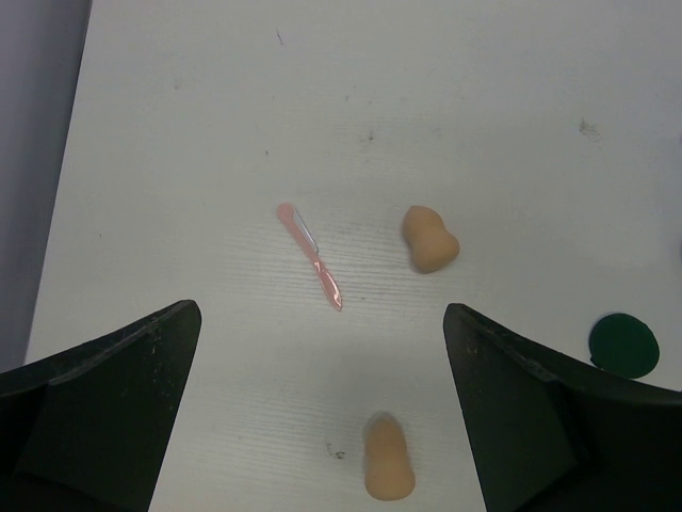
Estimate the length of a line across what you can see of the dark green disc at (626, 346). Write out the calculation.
Real size ≈ 5.5 cm
Edges: (591, 331), (657, 360)
Size in the image = √((657 − 591)² + (360 − 331)²) = 72 px
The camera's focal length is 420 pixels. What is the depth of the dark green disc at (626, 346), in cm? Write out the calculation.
Depth = focal length × real size / size in the image = 420 × 5.5 / 72 = 32.1 cm
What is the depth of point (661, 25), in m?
0.37
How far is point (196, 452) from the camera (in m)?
0.34
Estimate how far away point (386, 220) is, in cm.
36.3
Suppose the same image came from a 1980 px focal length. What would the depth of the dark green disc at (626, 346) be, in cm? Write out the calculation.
Depth = focal length × real size / size in the image = 1980 × 5.5 / 72 = 151.2 cm
